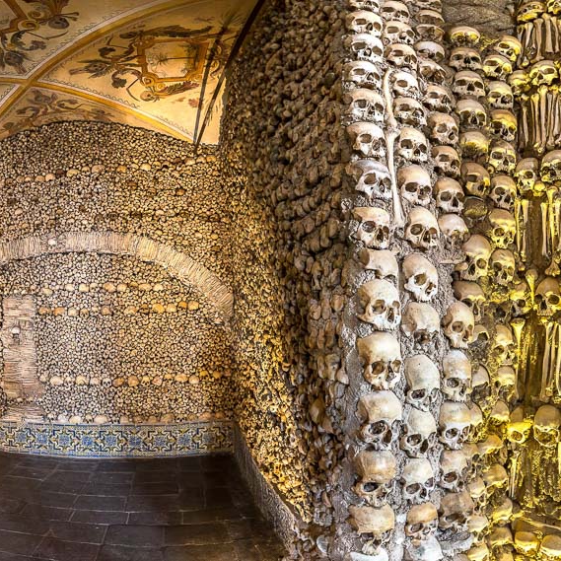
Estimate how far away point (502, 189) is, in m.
2.113
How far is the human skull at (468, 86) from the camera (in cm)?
216.6
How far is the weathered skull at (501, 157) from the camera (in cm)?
214.8
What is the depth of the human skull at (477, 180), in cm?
210.4
